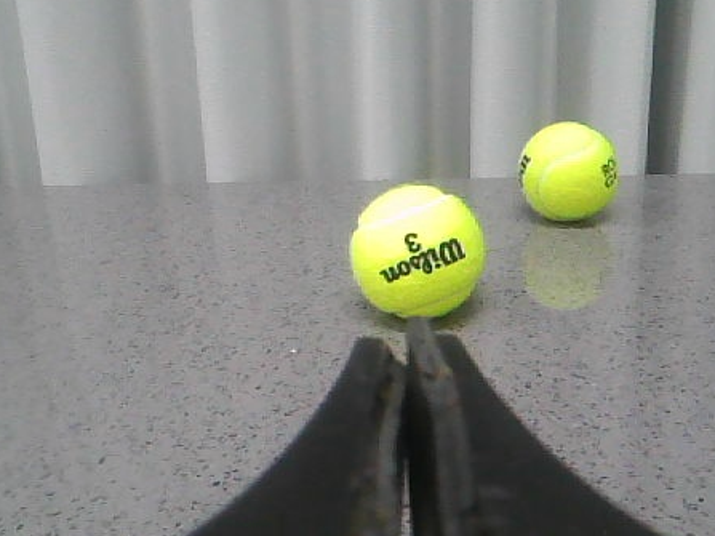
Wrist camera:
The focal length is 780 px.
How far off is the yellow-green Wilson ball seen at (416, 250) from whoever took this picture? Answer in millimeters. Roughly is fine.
Depth: 371 mm.

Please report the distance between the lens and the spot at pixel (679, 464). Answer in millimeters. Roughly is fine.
282 mm, roughly.

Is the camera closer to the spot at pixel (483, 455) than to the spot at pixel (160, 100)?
yes

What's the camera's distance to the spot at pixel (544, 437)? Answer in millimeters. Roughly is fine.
Roughly 301 mm.

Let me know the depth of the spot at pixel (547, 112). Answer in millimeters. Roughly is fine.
The spot at pixel (547, 112) sits about 661 mm away.

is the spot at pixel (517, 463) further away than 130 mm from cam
no

